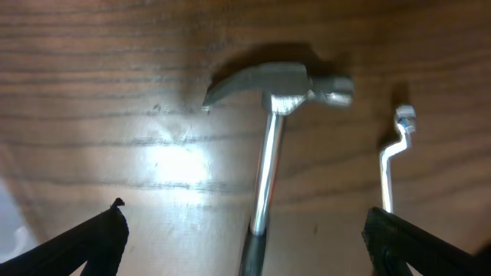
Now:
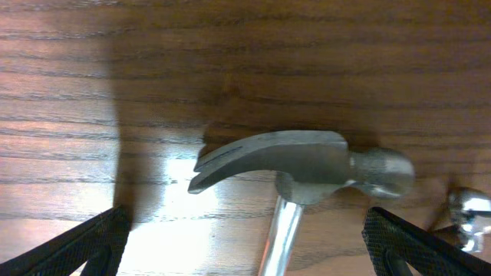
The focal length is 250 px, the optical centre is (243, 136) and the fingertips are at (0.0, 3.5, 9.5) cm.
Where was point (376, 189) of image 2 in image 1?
[329, 97]
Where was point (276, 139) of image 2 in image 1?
[258, 69]
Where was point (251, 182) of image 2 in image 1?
[249, 110]
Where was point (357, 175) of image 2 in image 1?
[314, 88]
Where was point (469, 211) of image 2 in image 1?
[400, 116]
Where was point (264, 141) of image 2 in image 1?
[250, 71]
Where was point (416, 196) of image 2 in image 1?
[369, 112]
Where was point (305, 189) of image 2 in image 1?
[280, 101]
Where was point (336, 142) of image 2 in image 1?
[299, 68]
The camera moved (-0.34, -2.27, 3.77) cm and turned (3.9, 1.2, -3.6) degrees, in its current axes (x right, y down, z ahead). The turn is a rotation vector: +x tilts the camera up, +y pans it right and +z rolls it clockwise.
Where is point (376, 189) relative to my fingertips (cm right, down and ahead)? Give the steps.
Same point in image 1: (329, 97)
Lens distortion: small
Without the rotation = (329, 97) rotated by (-3.9, -1.2, 3.6) degrees = (324, 120)
Shift in y = 120 − 189 = -69 px
Pixels from centre = 120 − 136 = -16 px
Depth = (focal length × move down − pixels from centre × move ahead) ÷ shift = (250 × (-2.27) − (-16) × 3.77) ÷ (-69) = (-567.5 − (-60.32)) ÷ (-69) = -507.18 ÷ (-69) = 7.4 cm
Right of the camera = (x − centre x) × depth ÷ focal length = (376 − 243) × 7.4 ÷ 250 = 3.9 cm
Down from the camera = (y − centre y) × depth ÷ focal length = (189 − 136) × 7.4 ÷ 250 = 1.6 cm
From the fingertips = (right, down, depth) − fingertips = (3.9, 1.6, 7.4) − (0.0, 3.5, 9.5) = (3.9, -1.9, -2.1) cm
Between the fingers? no
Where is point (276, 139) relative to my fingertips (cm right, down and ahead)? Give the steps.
Same point in image 1: (258, 69)
Lens distortion: small
Without the rotation = (258, 69) rotated by (-3.9, -1.2, 3.6) degrees = (256, 88)
Shift in y = 88 − 139 = -51 px
Pixels from centre = 88 − 136 = -48 px
Depth = (focal length × move down − pixels from centre × move ahead) ÷ shift = (250 × (-2.27) − (-48) × 3.77) ÷ (-51) = (-567.5 − (-180.96)) ÷ (-51) = -386.54 ÷ (-51) = 7.6 cm
Right of the camera = (x − centre x) × depth ÷ focal length = (276 − 243) × 7.6 ÷ 250 = 1.0 cm
Down from the camera = (y − centre y) × depth ÷ focal length = (139 − 136) × 7.6 ÷ 250 = 0.1 cm
From the fingertips = (right, down, depth) − fingertips = (1.0, 0.1, 7.6) − (0.0, 3.5, 9.5) = (1.0, -3.4, -1.9) cm
Between the fingers? no
